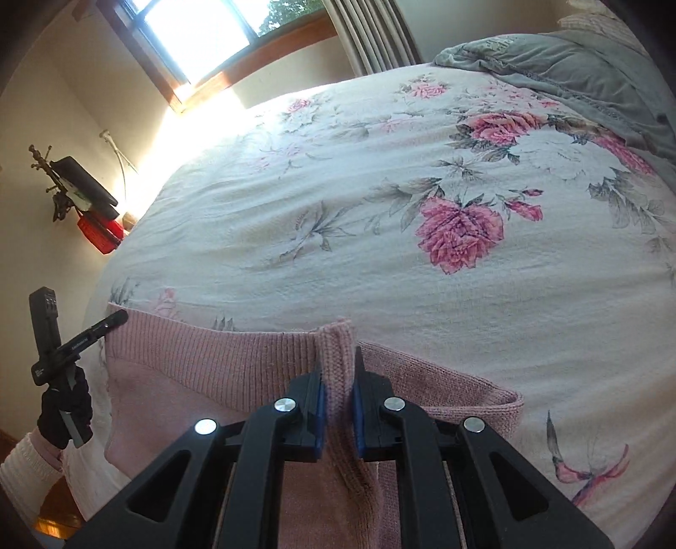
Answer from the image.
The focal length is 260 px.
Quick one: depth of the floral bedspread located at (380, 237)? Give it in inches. 9.6 in
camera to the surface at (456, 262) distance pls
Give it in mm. 191 mm
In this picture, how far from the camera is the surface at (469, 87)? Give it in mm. 406 mm
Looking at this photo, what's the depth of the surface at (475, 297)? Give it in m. 0.171 m
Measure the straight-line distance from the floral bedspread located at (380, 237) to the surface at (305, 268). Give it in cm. 8.7 cm
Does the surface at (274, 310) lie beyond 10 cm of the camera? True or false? True
